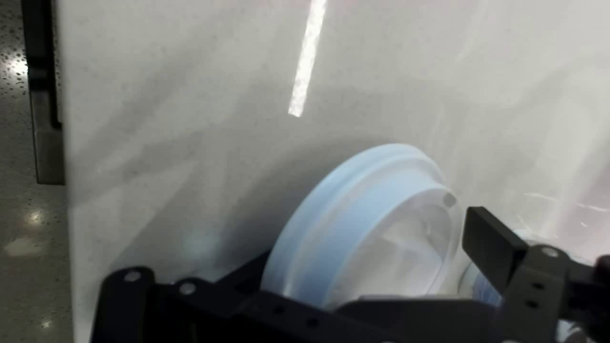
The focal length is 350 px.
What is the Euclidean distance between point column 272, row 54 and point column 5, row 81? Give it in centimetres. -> 96.7 cm
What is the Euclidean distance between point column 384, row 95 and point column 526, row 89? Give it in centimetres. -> 7.7 cm
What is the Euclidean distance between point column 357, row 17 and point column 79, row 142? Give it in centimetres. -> 8.5 cm
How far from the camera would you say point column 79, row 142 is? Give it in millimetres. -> 90 mm
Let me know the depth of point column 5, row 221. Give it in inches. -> 35.2 in
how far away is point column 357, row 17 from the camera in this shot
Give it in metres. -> 0.106 m
